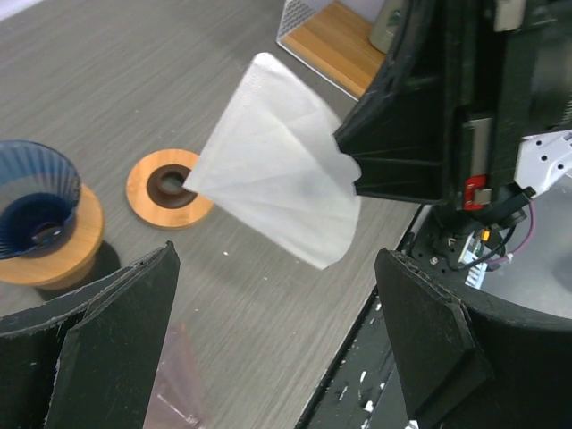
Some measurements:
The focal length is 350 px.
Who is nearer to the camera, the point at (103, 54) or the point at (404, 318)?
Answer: The point at (404, 318) is nearer the lens.
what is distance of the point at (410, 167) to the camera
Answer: I'd say 7.2 in.
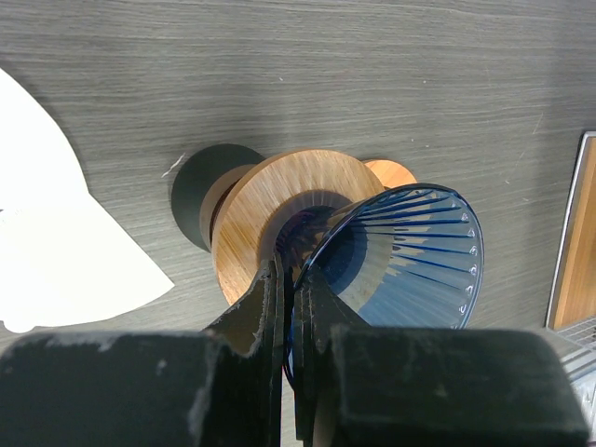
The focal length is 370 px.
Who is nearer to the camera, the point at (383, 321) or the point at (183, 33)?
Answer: The point at (383, 321) is nearer the lens.
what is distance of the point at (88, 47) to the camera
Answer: I'd say 9.5 in.
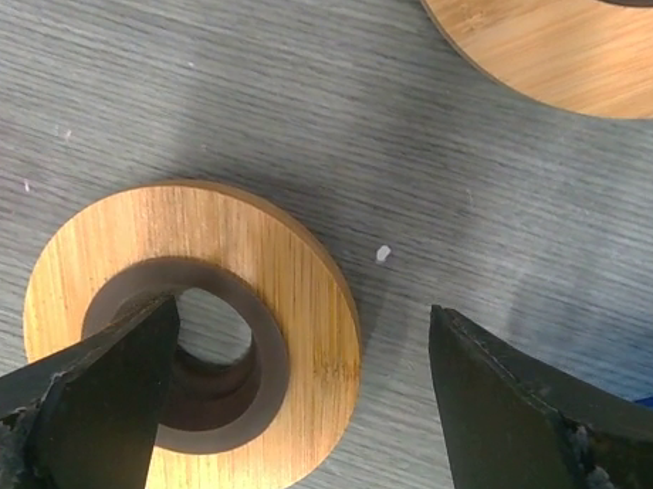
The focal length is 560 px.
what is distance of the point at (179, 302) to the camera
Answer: I'd say 7.0 in.
